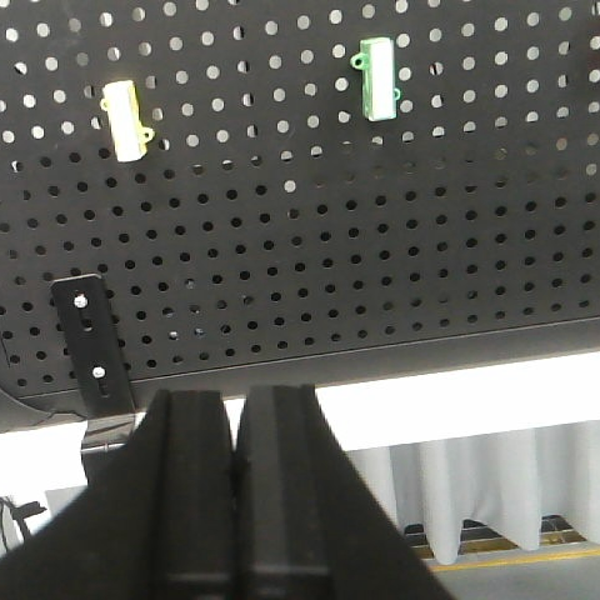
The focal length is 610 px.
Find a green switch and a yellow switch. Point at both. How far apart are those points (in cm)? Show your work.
Green switch: at (379, 78), depth: about 29.9 cm
Yellow switch: at (128, 120), depth: about 30.8 cm
Difference across the image: about 12.5 cm
Depth difference = 30.8 - 29.9 = 0.9 cm
Distance = sqrt(difference across the image^2 + depth difference^2) = sqrt(12.5^2 + 0.9^2) = 12.5 cm
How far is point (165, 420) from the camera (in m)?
0.10
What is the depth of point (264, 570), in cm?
6.8
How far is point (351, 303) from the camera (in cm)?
35.8
